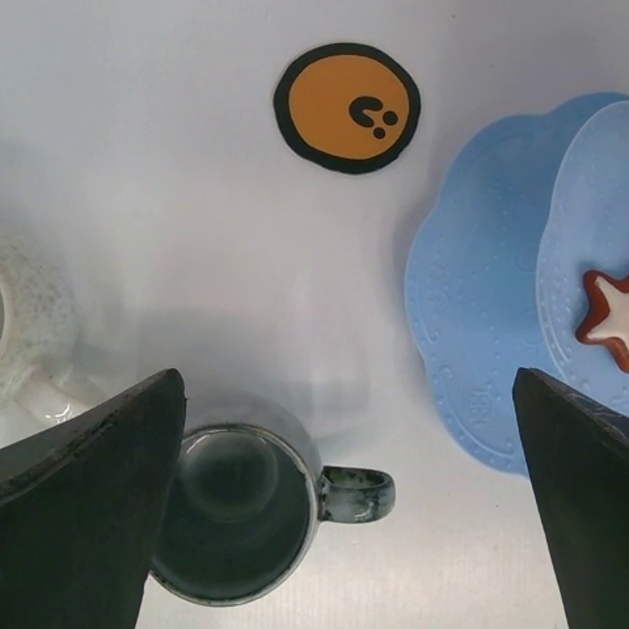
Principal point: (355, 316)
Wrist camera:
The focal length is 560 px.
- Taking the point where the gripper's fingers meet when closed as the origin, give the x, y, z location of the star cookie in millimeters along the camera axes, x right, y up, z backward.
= [124, 15, -105]
